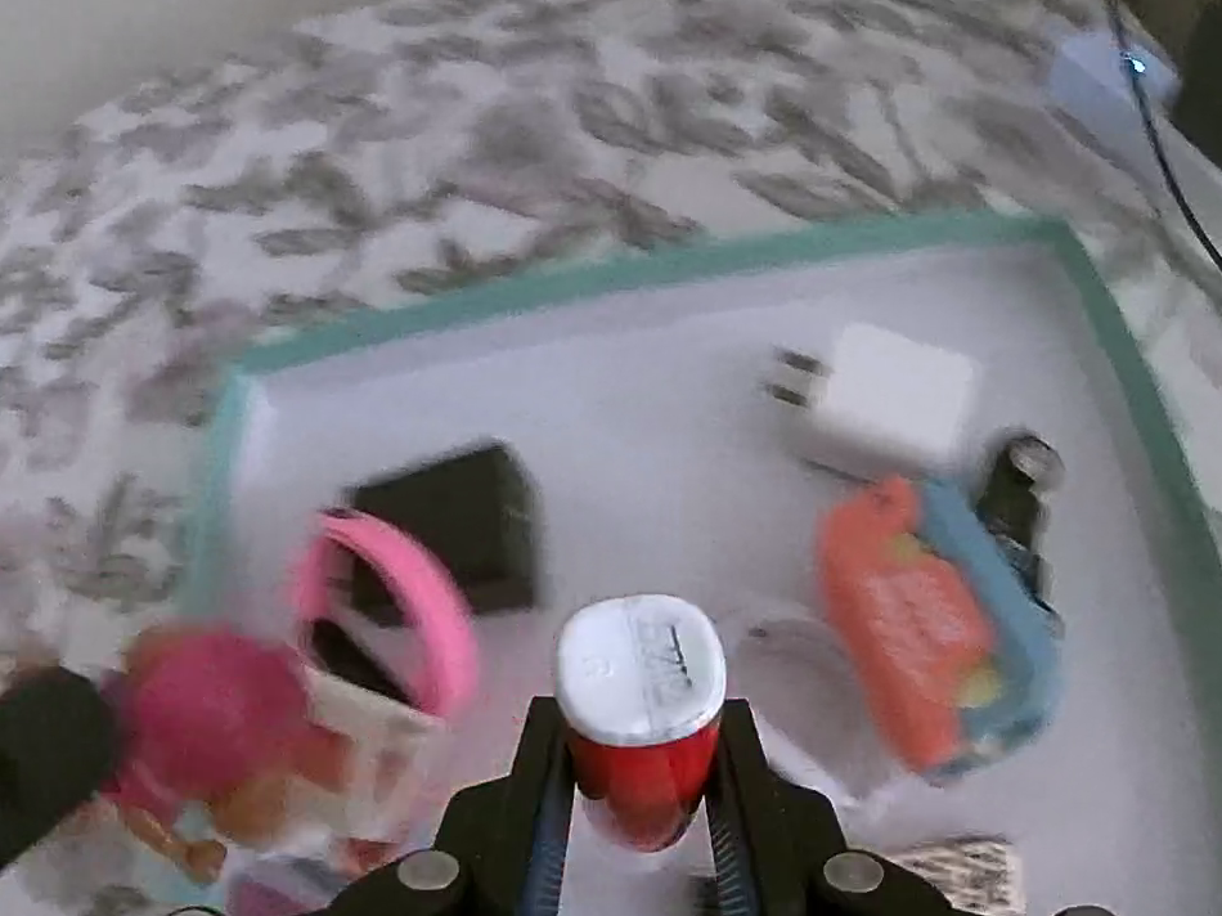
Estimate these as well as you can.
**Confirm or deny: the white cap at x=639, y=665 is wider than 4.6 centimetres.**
no

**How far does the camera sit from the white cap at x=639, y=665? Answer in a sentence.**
The camera is 9.4 centimetres from the white cap at x=639, y=665.

